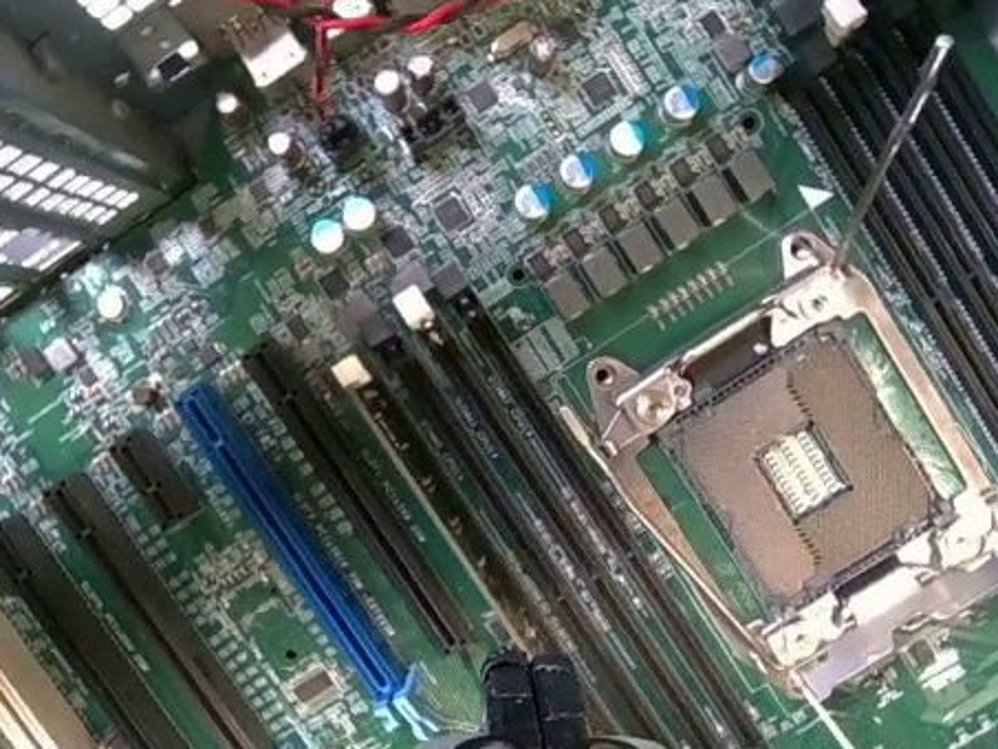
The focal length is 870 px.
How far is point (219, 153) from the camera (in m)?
0.214
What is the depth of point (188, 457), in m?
0.222
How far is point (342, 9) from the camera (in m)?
0.194
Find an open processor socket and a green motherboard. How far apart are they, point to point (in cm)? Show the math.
Open processor socket: at (811, 472), depth ≈ 21.6 cm
Green motherboard: at (89, 335), depth ≈ 22.0 cm
Offset across the image ≈ 18.5 cm
Depth offset = 22.0 - 21.6 = 0.4 cm
Total distance = √(offset across the image² + depth offset²) = √(18.5² + 0.4²) = 18.5 cm
